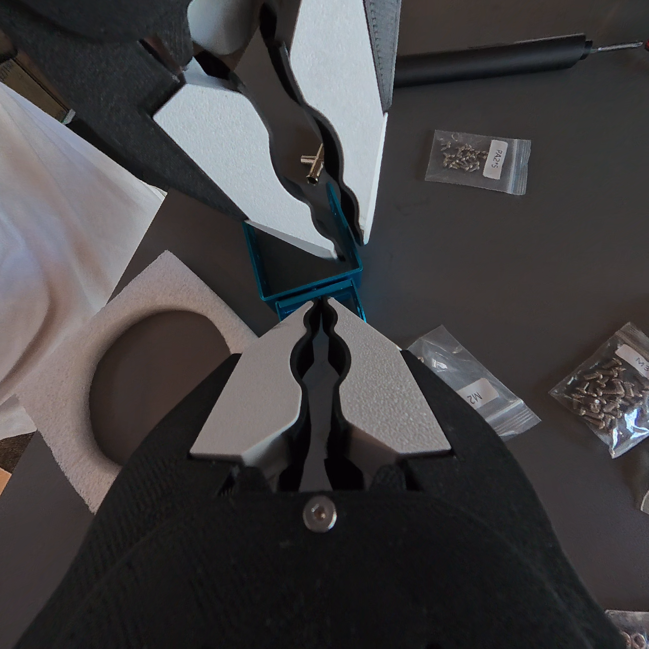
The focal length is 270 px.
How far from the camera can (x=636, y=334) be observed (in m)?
0.142

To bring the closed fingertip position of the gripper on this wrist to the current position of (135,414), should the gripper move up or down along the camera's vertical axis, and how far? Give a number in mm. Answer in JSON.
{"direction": "down", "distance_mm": 66}

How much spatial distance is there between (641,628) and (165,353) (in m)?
0.261

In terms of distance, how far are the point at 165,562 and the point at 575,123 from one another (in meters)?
0.285

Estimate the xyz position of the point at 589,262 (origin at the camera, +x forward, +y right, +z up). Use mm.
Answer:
(154, 150, 35)

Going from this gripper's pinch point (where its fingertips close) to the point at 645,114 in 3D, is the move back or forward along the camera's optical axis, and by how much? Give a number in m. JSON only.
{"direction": "forward", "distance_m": 0.019}

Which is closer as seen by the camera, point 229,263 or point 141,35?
point 141,35

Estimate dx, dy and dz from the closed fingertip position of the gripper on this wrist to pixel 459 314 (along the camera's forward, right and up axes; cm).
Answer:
(0.2, 7.8, -0.7)

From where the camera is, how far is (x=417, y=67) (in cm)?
18.4

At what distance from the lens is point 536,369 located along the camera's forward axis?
5.67 inches

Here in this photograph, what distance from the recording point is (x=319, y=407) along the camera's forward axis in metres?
0.150

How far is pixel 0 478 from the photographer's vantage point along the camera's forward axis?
125.3 cm

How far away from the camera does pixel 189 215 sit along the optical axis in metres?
0.189

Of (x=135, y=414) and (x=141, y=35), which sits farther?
(x=135, y=414)

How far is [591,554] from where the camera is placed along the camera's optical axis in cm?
12.3

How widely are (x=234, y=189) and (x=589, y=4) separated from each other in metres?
0.308

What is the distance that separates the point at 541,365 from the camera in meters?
0.144

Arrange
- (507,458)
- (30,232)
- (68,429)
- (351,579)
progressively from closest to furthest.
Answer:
1. (351,579)
2. (507,458)
3. (68,429)
4. (30,232)

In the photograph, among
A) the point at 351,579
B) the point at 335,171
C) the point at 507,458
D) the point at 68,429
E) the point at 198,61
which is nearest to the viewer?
the point at 351,579

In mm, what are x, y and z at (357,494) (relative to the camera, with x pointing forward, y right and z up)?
(53, 6, -33)

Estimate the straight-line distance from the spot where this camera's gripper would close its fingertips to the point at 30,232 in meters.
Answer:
0.229

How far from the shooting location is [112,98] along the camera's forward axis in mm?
69

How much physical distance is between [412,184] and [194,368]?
17.9 centimetres

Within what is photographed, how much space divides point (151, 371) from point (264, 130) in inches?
5.75

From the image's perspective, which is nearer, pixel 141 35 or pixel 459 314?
pixel 141 35

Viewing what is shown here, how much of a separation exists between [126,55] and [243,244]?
115 millimetres

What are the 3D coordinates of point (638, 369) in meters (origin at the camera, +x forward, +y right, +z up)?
(0.134, 0.155, -0.022)
